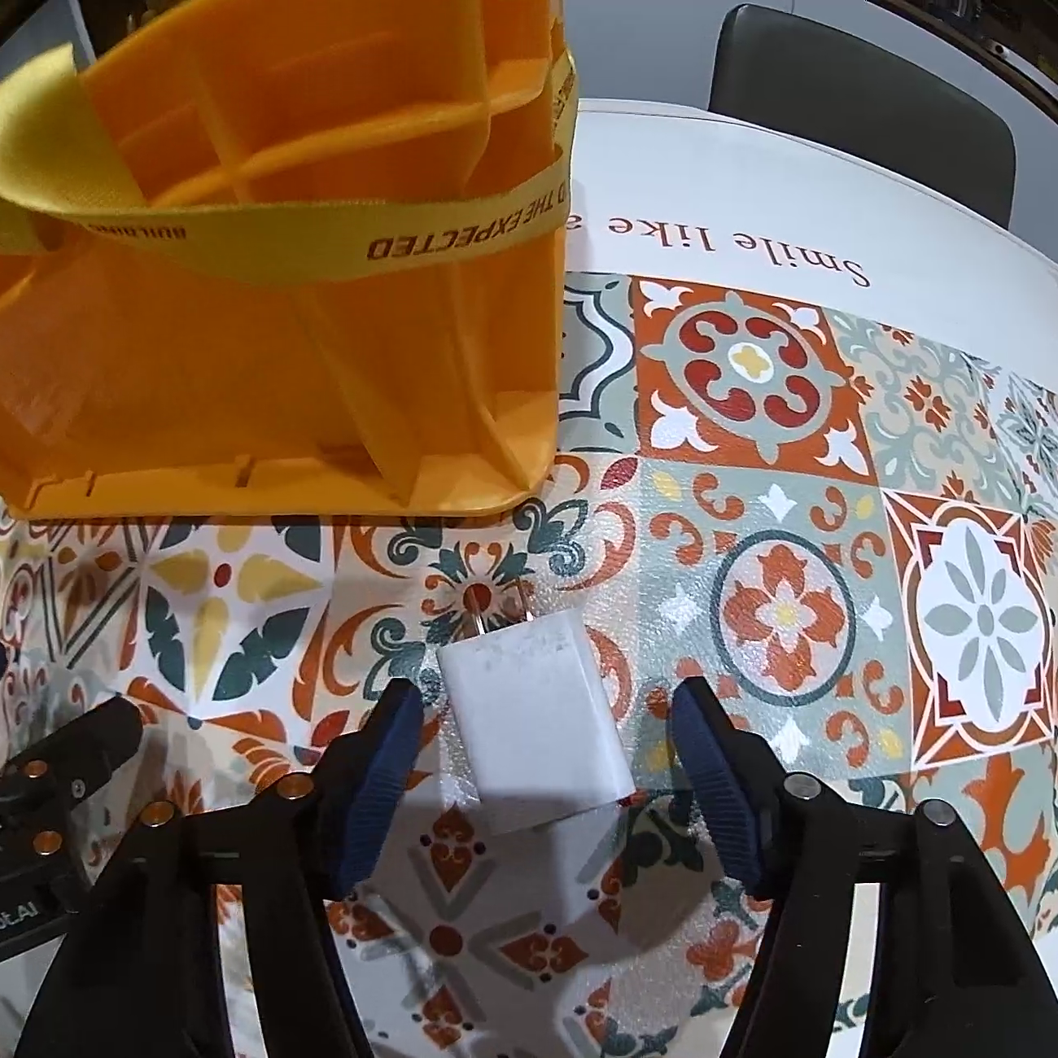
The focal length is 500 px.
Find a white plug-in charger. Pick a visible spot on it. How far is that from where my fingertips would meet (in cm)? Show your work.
Where the fingertips would meet: at (548, 699), depth ≈ 12.9 cm
White plug-in charger: at (529, 700), depth ≈ 11.0 cm
Ahead = object depth - fingertip depth = 11.0 - 12.9 = -1.9 cm
Right of the fingertips ≈ -0.5 cm
Down from the fingertips ≈ -0.5 cm
Distance = √(ahead² + right² + down²) = √((-1.9)² + (-0.5)² + (-0.5)²) = 2.0 cm
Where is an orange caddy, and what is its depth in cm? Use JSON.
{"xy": [252, 350], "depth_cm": 9.2}
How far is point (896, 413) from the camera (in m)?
0.167
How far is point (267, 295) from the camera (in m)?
0.076
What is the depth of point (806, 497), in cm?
15.2
